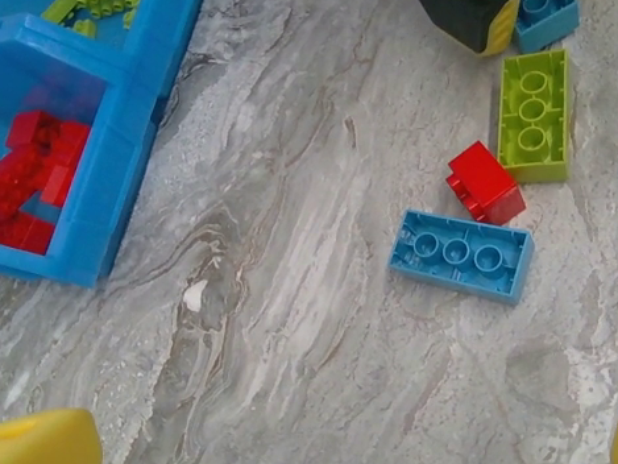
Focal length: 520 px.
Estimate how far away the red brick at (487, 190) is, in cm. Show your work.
True size ≈ 4.1 cm
Edge pixels: (460, 154), (509, 220)
Size in pixels = sqrt((509 - 460)^2 + (220 - 154)^2) = 82 px
Depth = focal length * true size / size in pixels = 520 * 4.1 / 82 = 26.0 cm
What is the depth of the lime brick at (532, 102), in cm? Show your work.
True size ≈ 6.6 cm
Edge pixels: (532, 54), (532, 182)
Size in pixels = 182 - 54 = 128 px
Depth = focal length * true size / size in pixels = 520 * 6.6 / 128 = 26.8 cm
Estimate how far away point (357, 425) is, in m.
0.267
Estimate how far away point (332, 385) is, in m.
0.280
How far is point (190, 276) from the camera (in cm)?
35.1
